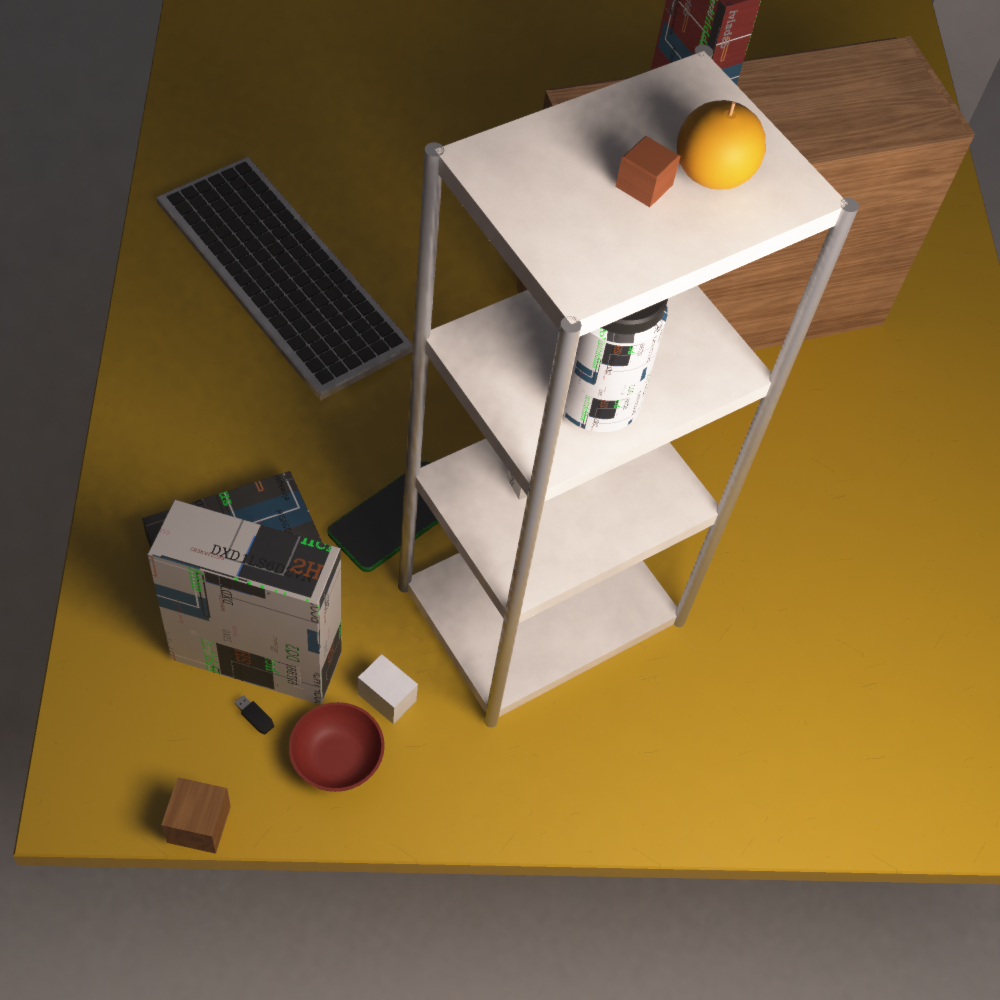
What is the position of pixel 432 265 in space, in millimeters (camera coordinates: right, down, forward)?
(-51, -176, 1094)

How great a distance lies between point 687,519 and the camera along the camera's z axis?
4.386 feet

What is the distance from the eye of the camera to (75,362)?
105.52 inches

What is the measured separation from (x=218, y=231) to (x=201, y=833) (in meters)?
0.76

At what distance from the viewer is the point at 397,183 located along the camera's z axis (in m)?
1.83

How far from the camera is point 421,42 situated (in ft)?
6.48

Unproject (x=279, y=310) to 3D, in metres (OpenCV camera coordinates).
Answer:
(-0.255, -0.219, 1.687)

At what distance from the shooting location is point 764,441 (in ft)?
5.46

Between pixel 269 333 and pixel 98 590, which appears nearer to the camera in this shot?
pixel 98 590

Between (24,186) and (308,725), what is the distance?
1875mm

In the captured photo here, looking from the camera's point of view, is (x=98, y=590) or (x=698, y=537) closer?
(x=98, y=590)

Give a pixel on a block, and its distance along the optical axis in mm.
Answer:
(387, 689), 1414 mm

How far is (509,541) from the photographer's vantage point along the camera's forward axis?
130.7 cm

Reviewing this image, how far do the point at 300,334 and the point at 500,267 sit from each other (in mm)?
267

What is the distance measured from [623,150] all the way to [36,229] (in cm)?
209.6

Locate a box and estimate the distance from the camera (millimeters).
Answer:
[248, 600], 1297 millimeters

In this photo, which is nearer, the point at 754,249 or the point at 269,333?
the point at 754,249

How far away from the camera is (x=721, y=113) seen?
0.97 m

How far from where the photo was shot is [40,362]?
8.770 ft
